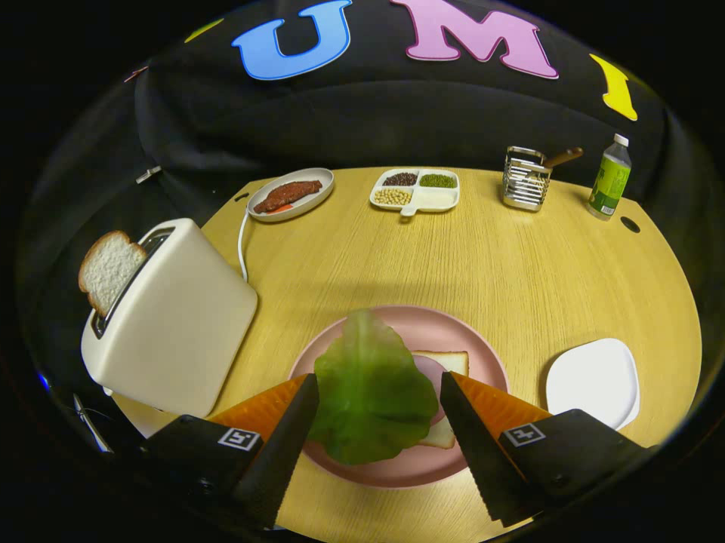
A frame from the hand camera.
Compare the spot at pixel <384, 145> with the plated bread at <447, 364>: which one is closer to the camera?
The plated bread at <447, 364>.
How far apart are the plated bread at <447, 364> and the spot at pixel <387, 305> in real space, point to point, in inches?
3.5 in.
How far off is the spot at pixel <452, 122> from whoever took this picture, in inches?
18.0 in.
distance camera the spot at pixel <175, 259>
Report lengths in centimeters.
18.8 cm.
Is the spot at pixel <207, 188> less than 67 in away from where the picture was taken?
Yes.
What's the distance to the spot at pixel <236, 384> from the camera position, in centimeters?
24.7 cm.
